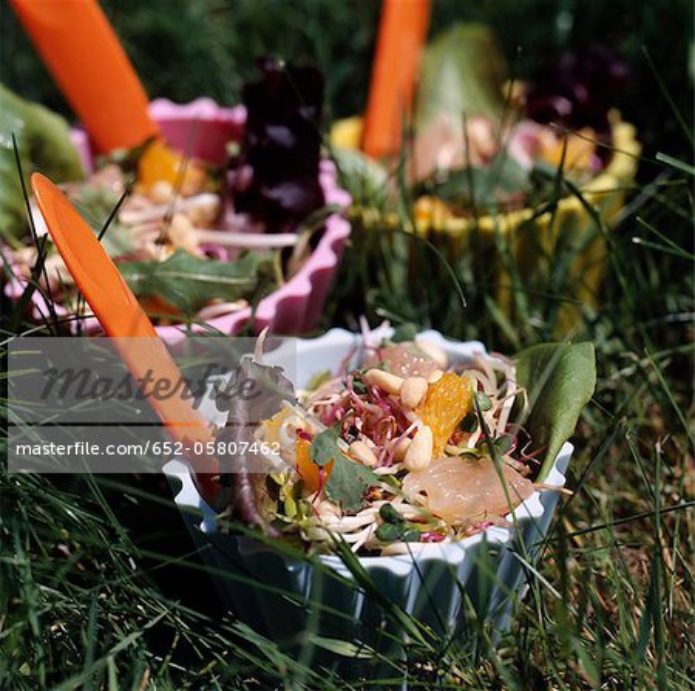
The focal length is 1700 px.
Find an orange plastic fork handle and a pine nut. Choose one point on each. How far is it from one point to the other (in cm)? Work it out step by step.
Orange plastic fork handle: at (127, 328), depth ≈ 42.9 cm
Pine nut: at (420, 450), depth ≈ 42.7 cm
Difference across the image ≈ 8.0 cm
Depth difference = 42.9 − 42.7 = 0.2 cm
Total distance = √(difference across the image² + depth difference²) = √(8.0² + 0.2²) = 8.0 cm
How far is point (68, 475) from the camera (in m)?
0.481
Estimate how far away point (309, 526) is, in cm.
41.1
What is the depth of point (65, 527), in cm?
45.2
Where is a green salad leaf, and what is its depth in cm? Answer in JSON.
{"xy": [200, 279], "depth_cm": 50.0}
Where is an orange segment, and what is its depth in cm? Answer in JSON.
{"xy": [445, 407], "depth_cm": 43.9}
